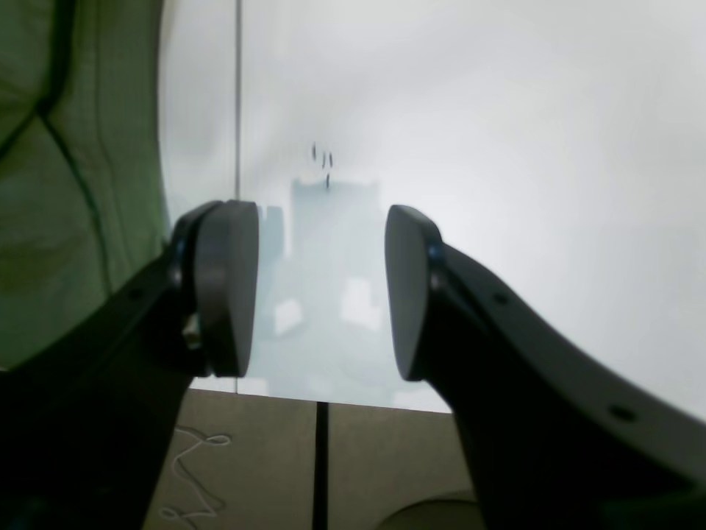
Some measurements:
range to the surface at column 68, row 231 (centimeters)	16.2
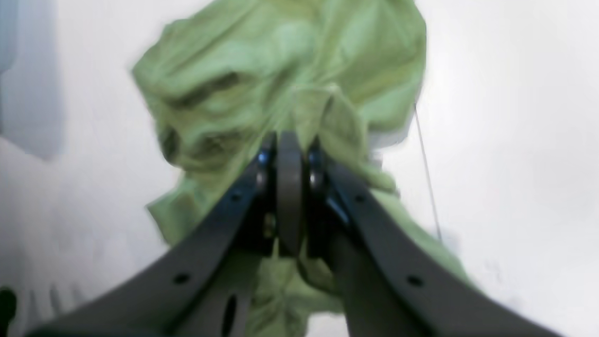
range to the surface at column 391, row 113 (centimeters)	23.9
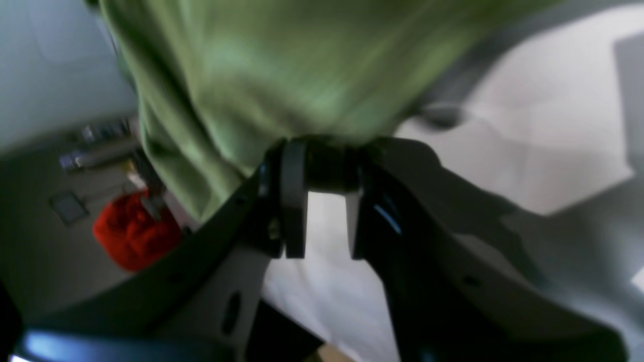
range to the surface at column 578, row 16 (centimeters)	5.5
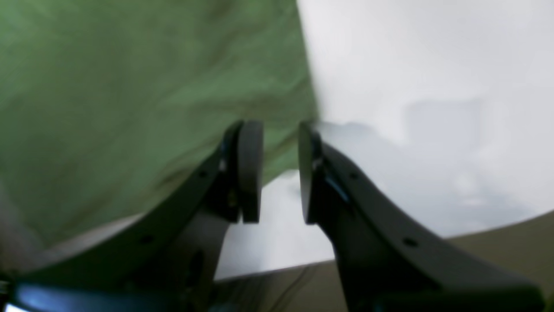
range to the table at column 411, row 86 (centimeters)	16.9
